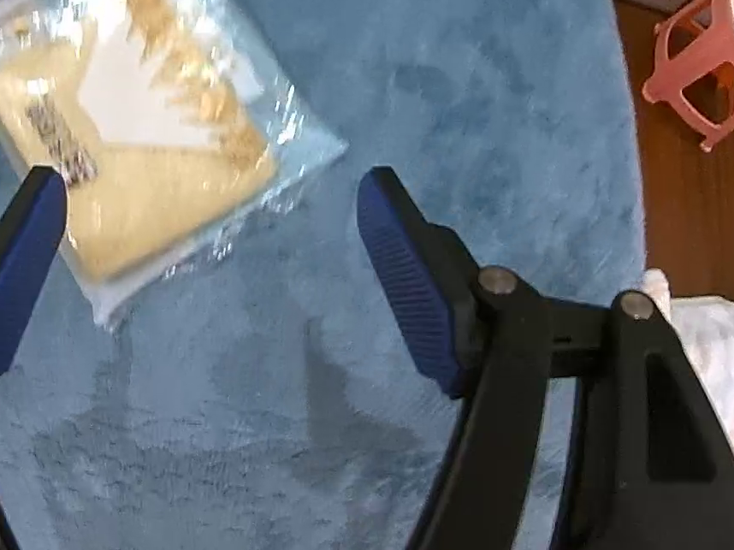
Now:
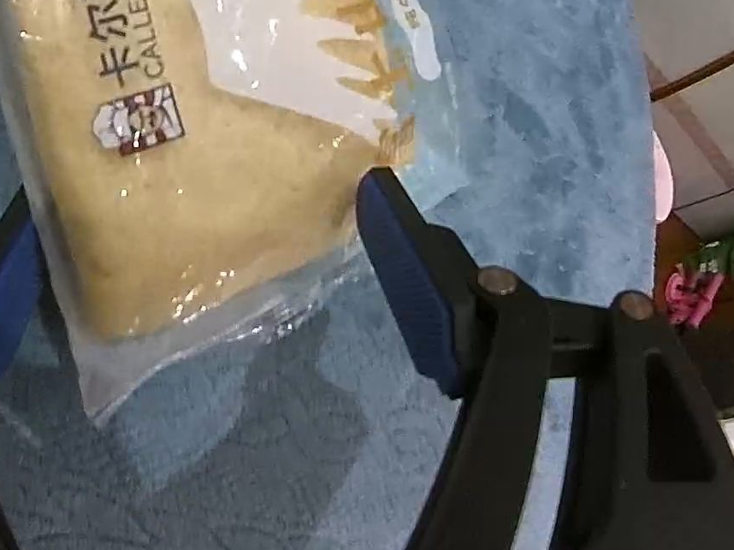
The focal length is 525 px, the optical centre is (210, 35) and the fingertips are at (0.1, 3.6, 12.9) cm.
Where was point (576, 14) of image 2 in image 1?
out of view
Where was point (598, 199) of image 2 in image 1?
[530, 122]
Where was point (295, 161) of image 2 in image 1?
[170, 169]
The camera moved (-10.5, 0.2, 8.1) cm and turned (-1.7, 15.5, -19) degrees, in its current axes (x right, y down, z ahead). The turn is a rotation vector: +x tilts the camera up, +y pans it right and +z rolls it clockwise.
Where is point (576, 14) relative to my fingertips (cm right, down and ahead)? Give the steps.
Same point in image 1: out of view, so can't triangulate
Estimated depth ≈ 23.5 cm
Right of the camera ≈ 19.9 cm
Down from the camera ≈ -1.2 cm
Offset = (right, down, depth) - fingertips = (19.9, -1.2, 23.5) - (0.1, 3.6, 12.9) = (19.8, -4.8, 10.6) cm
Is that point where the fingertips would close? no
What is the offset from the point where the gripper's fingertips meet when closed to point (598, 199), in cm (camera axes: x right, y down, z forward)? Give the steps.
Same point in image 1: (530, 122)
Lens distortion: too large to triangulate
Estimated depth ≈ 18.5 cm
Right of the camera ≈ 18.0 cm
Down from the camera ≈ 7.6 cm
Offset = (right, down, depth) - fingertips = (18.0, 7.6, 18.5) - (0.1, 3.6, 12.9) = (17.9, 4.0, 5.6) cm
Is that point where the fingertips would close? no
